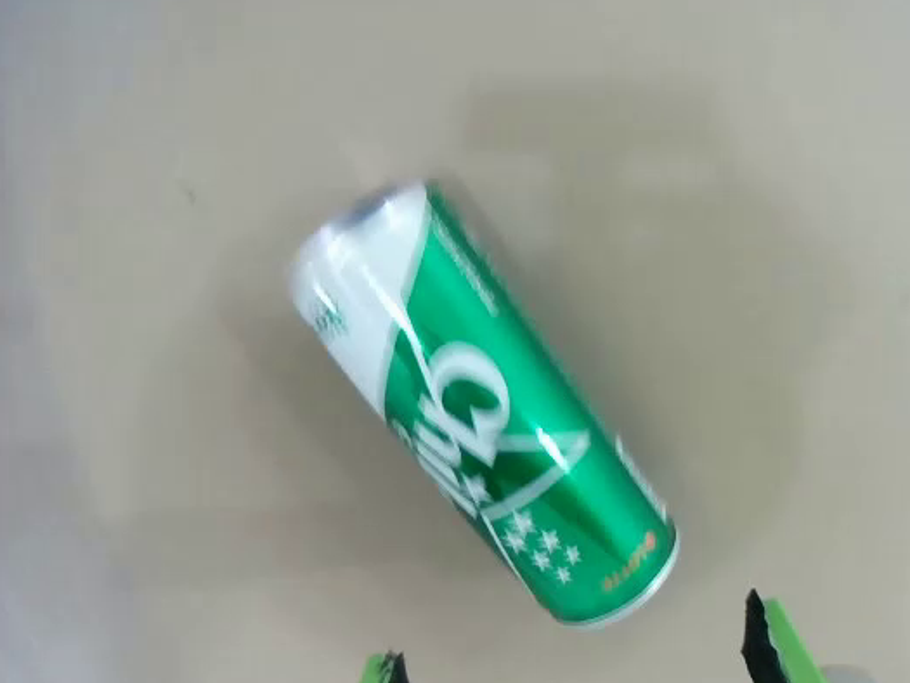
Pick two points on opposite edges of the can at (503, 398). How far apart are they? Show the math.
Physical span ≈ 4.5 cm
Edges: (420, 460), (556, 360)
Apparent span = √((556 − 420)² + (460 − 360)²) = 169 px
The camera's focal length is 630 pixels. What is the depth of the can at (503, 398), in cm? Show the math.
Distance = focal length × physical span / apparent span = 630 × 4.5 / 169 = 16.8 cm
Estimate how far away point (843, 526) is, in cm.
25.6
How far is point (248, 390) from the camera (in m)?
0.20
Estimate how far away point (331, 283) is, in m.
0.15
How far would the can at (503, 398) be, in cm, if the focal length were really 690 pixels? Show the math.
Distance = focal length × physical span / apparent span = 690 × 4.5 / 169 = 18.4 cm
